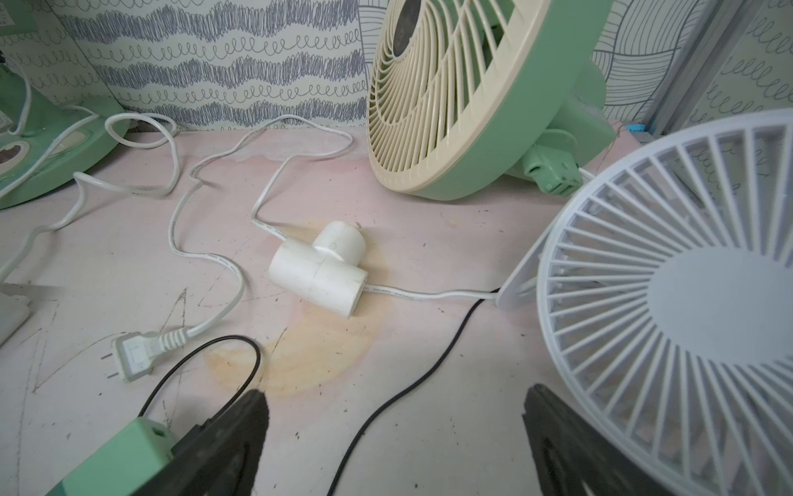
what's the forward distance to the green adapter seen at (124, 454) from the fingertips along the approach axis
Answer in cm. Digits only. 1.4
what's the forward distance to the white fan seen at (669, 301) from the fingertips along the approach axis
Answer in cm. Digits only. 2.5
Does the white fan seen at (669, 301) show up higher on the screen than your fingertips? yes
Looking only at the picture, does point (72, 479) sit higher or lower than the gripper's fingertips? lower
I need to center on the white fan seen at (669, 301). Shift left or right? right
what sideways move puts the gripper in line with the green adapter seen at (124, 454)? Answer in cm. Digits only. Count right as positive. -13.0
